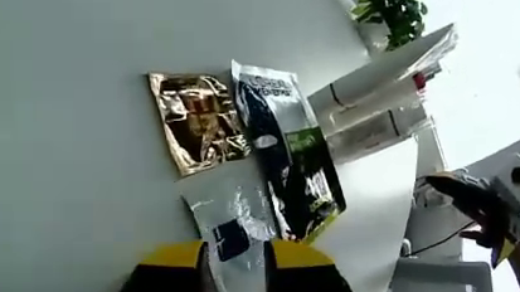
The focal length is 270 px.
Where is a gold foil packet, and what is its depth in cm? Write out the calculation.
Location: (197, 107)
Edges: (186, 75), (215, 165)
Apparent size = sqrt((215 - 186)**2 + (165 - 75)**2) = 95 px
True size ~ 6.0 cm
Depth = focal length * true size / apparent size = 270 * 6.0 / 95 = 17.1 cm
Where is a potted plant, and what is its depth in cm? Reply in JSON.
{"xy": [389, 10], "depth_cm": 85.7}
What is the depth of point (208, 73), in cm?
18.8
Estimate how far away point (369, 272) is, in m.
0.261
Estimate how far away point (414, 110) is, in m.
0.218
